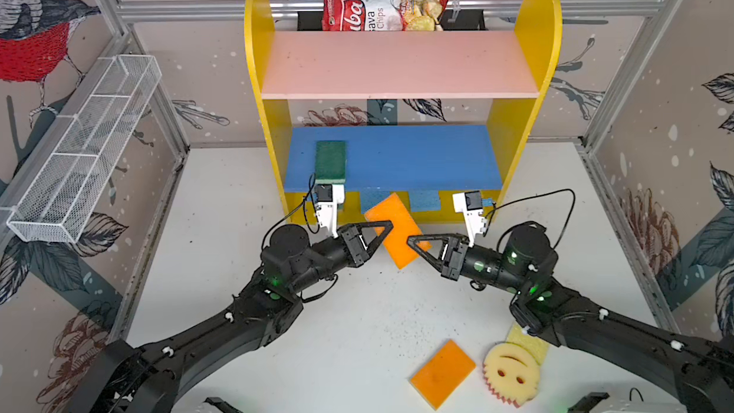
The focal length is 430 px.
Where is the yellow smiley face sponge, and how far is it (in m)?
(512, 371), 0.809 m
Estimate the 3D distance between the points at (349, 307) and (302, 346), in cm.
12.4
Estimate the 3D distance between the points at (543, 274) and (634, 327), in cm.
12.5
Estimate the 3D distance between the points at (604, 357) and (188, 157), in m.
1.10
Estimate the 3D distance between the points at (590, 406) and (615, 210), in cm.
63.7
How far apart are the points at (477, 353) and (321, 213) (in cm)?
44.0
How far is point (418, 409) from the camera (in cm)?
80.0
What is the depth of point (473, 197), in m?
0.71
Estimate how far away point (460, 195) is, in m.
0.71
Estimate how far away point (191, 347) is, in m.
0.49
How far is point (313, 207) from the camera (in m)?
0.71
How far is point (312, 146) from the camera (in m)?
1.03
